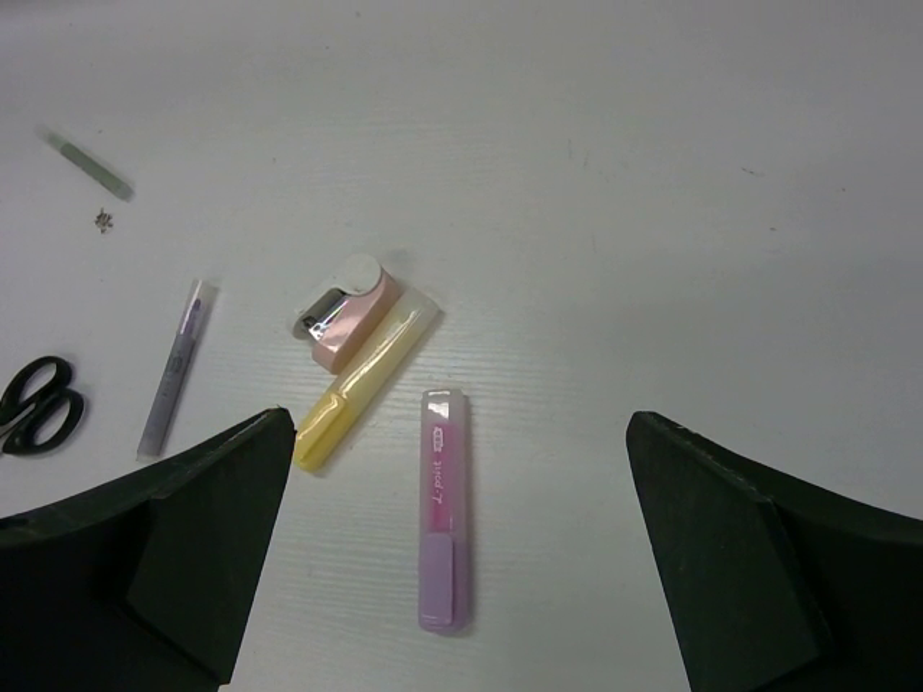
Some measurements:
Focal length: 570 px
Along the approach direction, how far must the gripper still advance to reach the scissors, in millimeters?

126 millimetres.

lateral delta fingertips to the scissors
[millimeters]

Left 288 millimetres.

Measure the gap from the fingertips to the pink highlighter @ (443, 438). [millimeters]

143 millimetres.

